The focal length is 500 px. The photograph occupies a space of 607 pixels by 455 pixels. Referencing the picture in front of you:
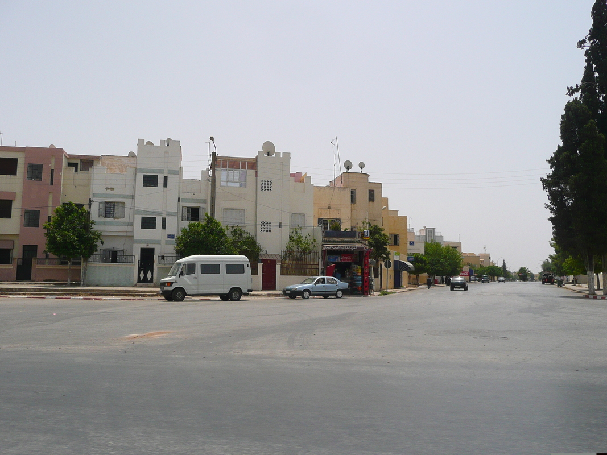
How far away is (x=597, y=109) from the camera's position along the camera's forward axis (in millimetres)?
40406

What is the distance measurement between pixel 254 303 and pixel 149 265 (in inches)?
757

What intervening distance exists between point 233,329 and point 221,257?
15.8 metres

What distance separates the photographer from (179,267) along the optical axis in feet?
92.7

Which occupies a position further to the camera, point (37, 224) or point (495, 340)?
point (37, 224)

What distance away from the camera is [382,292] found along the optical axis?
143 ft

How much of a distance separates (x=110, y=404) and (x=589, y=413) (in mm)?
5278

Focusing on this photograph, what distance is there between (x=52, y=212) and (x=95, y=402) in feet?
143

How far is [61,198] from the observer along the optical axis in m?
44.9

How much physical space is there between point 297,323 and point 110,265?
29.8 meters

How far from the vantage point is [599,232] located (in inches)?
1475

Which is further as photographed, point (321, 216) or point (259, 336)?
point (321, 216)

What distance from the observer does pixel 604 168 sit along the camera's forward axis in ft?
122

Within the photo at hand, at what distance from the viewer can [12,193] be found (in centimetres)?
4418

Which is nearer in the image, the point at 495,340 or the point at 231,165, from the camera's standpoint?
the point at 495,340

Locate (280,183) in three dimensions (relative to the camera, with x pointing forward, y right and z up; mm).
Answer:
(46936, -2176, 4120)

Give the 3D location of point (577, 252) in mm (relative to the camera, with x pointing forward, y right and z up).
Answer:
(44585, 24465, -2213)

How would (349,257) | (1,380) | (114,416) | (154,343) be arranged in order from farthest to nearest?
1. (349,257)
2. (154,343)
3. (1,380)
4. (114,416)

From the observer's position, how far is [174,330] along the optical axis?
1315 cm

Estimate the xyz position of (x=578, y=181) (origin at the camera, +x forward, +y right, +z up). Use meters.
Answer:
(37.82, 20.84, 3.47)

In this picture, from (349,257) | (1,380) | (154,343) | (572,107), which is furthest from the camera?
(349,257)

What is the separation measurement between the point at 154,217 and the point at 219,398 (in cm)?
3962

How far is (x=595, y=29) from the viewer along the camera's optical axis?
40.9 metres
